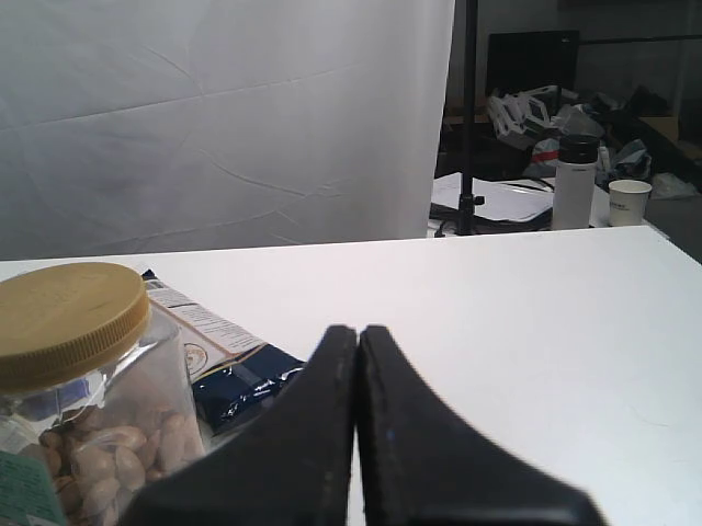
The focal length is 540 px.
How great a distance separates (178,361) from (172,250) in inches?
32.52

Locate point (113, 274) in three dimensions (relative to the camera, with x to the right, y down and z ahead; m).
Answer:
(-0.131, 0.019, 0.301)

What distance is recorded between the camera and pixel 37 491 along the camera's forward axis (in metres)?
0.260

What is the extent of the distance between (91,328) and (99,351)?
0.012 metres

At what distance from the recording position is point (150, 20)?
0.911m

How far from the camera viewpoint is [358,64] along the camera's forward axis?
3.157 ft

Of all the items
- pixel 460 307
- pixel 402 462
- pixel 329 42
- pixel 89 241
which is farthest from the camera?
pixel 89 241

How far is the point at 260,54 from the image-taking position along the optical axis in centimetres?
94.6

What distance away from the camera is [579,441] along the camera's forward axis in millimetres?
385

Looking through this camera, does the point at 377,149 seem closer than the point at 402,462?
No

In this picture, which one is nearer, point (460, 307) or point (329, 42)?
point (460, 307)

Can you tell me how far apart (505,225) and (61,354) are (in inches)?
37.52

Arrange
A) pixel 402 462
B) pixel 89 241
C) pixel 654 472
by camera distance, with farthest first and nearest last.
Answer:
pixel 89 241, pixel 654 472, pixel 402 462

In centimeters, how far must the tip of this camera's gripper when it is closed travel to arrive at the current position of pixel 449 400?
32.9

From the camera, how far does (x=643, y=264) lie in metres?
0.617

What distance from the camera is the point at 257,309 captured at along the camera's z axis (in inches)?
22.17

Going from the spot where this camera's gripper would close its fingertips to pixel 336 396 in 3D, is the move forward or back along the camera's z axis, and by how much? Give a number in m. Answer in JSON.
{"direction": "back", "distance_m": 0.036}

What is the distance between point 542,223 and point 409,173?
0.311 metres

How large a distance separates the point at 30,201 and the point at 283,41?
56.6 cm

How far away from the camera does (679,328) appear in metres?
0.504

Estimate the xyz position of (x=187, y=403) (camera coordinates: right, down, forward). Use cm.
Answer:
(-9.5, 9.6, 31.9)

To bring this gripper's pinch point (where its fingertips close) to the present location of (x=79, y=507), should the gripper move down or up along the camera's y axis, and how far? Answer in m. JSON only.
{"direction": "down", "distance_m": 0.097}

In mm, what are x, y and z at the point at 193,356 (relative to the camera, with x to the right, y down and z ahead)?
(-132, 98, 459)

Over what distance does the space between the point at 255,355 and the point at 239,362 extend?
0.050 feet

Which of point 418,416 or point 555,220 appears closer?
point 418,416

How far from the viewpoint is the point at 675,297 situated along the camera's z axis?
551 mm

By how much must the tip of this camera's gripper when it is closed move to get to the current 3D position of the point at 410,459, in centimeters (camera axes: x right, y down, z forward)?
(0.6, -0.8, -5.6)
